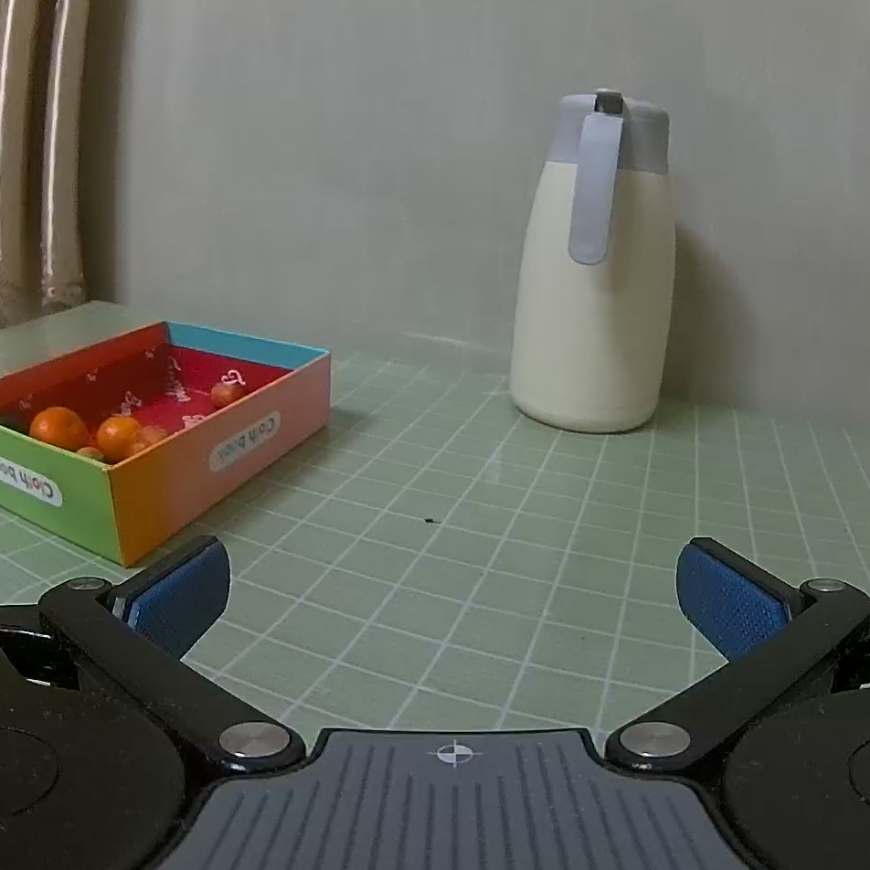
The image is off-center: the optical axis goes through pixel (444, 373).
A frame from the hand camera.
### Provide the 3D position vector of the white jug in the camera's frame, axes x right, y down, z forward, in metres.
(0.109, -0.070, 0.500)

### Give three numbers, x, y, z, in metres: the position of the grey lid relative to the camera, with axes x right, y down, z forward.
(0.149, -0.193, 0.480)

